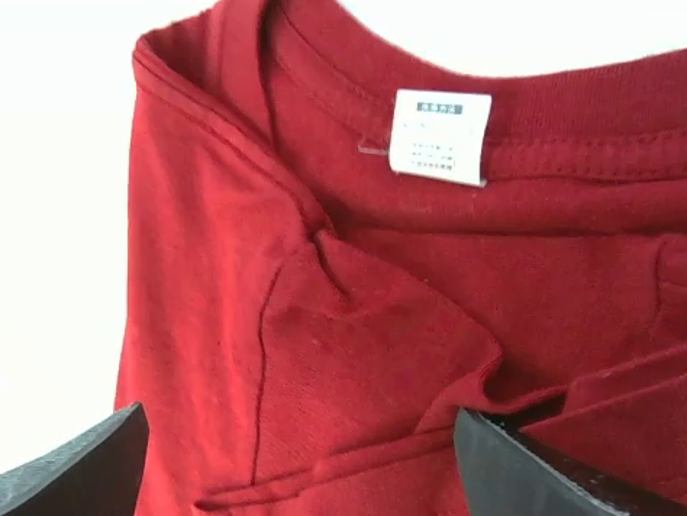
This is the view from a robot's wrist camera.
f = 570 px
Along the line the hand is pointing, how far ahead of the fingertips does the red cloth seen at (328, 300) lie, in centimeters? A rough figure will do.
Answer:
Roughly 3 cm ahead of the tips.
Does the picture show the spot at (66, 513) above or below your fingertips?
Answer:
The spot at (66, 513) appears below the fingertips in the picture.
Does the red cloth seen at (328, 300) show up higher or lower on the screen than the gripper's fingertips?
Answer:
In the shot, the red cloth seen at (328, 300) appears higher than the gripper's fingertips.
